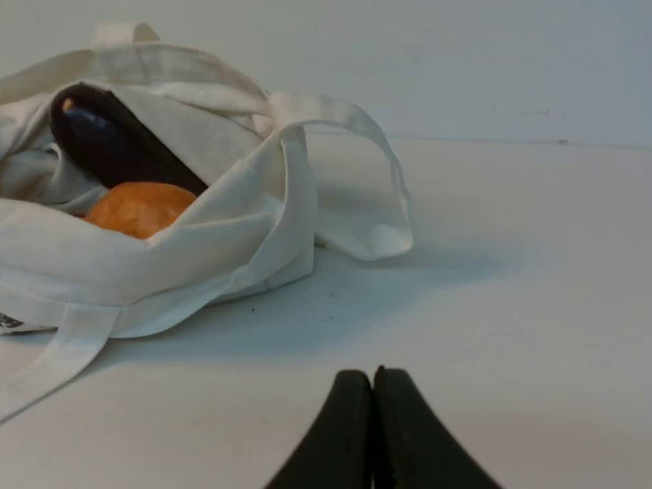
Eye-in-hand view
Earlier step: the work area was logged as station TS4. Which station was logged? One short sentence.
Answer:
The station logged was TS4.
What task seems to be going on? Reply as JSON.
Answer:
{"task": "unpacking or packing items in a cloth bag"}
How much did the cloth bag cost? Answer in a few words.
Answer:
Can't tell from the photo.
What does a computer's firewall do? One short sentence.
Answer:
It filters network traffic to block unwanted connections.
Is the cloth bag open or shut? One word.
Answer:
Open
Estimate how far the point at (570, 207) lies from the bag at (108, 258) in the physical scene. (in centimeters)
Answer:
About 33.5 centimetres.
